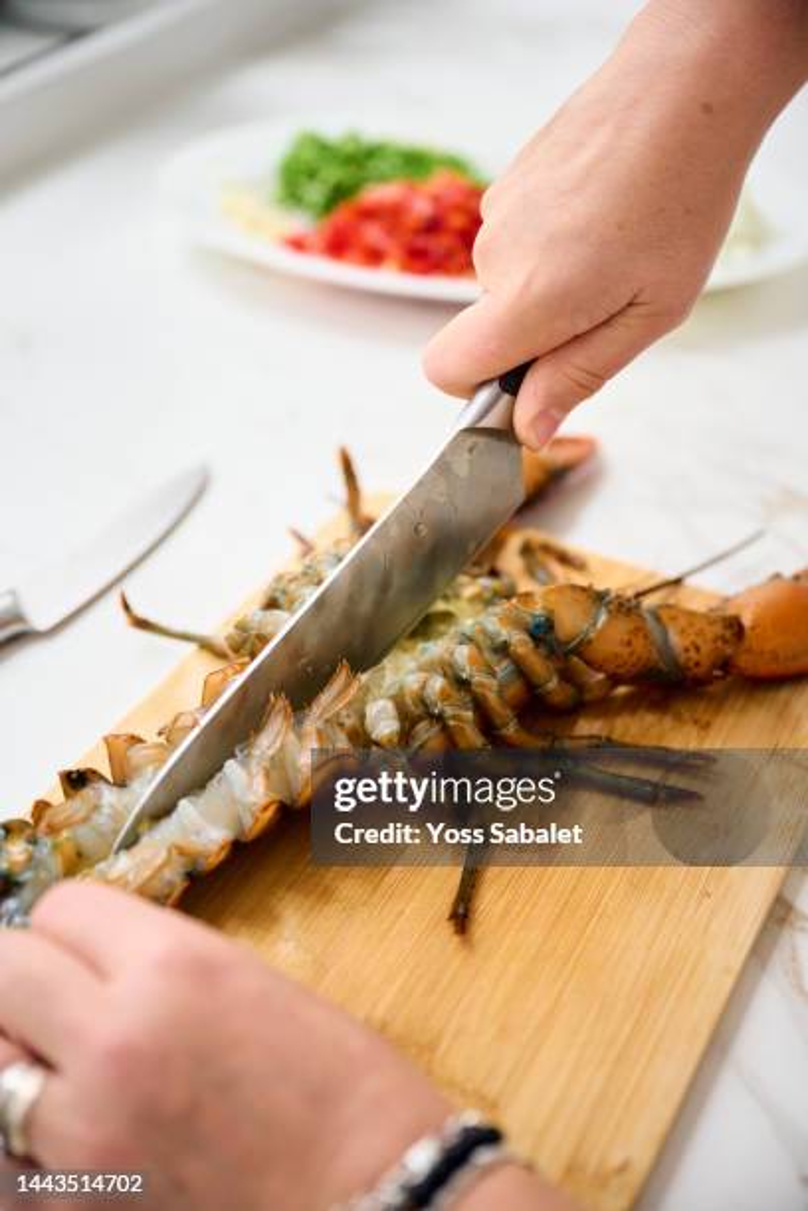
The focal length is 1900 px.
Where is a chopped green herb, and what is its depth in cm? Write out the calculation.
Position in the image: (353, 169)
Endpoints: (278, 177), (468, 161)
Size in the image = √((468 − 278)² + (177 − 161)²) = 191 px
Real size ≈ 9.5 cm
Depth = focal length × real size ÷ size in the image = 1900 × 9.5 ÷ 191 = 94.5 cm
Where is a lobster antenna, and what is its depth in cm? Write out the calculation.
Position in the image: (704, 564)
Endpoints: (634, 596), (765, 531)
Size in the image = √((765 − 634)² + (596 − 531)²) = 146 px
Real size ≈ 5.6 cm
Depth = focal length × real size ÷ size in the image = 1900 × 5.6 ÷ 146 = 72.9 cm
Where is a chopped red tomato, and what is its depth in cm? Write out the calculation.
Position in the image: (403, 226)
Endpoints: (286, 242), (480, 218)
Size in the image = √((480 − 286)² + (242 − 218)²) = 195 px
Real size ≈ 9.2 cm
Depth = focal length × real size ÷ size in the image = 1900 × 9.2 ÷ 195 = 89.6 cm
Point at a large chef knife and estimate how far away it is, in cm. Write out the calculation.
Position in the image: (365, 592)
Endpoints: (123, 845), (523, 367)
Size in the image = √((523 − 123)² + (845 − 367)²) = 623 px
Real size ≈ 20.5 cm
Depth = focal length × real size ÷ size in the image = 1900 × 20.5 ÷ 623 = 62.5 cm
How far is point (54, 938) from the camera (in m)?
0.523
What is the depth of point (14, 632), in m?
0.683
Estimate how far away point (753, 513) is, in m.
0.762
